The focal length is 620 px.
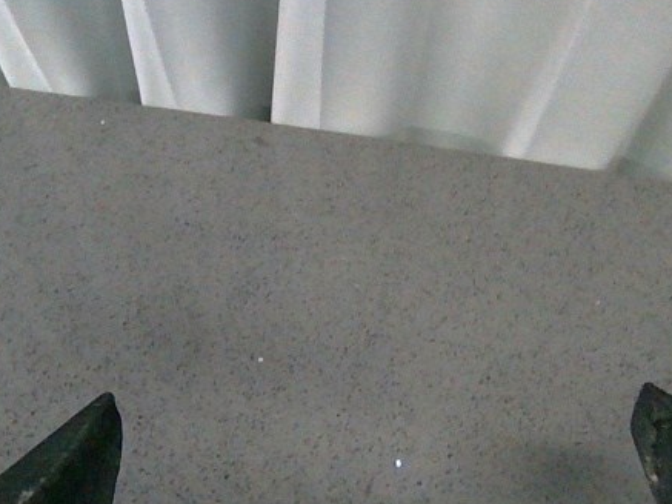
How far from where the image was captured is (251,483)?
33.8 cm

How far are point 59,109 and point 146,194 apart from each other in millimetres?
141

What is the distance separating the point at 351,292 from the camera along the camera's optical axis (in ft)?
1.403

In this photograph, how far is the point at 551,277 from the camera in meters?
0.447

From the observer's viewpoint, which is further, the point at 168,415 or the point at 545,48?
the point at 545,48

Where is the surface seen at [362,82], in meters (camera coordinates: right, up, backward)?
(0.020, 0.134, -0.495)

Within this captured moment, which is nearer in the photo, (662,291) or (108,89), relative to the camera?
(662,291)

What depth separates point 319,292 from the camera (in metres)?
0.426

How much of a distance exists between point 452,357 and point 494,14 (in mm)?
248

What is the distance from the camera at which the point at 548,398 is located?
384 mm

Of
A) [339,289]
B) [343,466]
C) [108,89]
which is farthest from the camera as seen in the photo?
[108,89]

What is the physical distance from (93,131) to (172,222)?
0.436 ft

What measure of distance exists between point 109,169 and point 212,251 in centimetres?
12.6

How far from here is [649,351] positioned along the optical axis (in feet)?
1.349

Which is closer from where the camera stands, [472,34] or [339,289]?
[339,289]

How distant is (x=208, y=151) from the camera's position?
1.689ft

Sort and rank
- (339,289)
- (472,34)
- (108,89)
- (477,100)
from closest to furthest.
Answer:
(339,289)
(472,34)
(477,100)
(108,89)

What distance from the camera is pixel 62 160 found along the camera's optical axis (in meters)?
0.499

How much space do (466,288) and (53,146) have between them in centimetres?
35.7

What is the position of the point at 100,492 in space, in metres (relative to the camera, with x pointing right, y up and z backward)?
(-0.034, -0.035, -0.086)

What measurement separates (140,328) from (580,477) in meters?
0.286

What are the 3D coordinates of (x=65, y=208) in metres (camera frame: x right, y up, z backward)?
(-0.209, 0.034, -0.466)

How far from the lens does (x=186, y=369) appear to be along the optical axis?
38.2cm
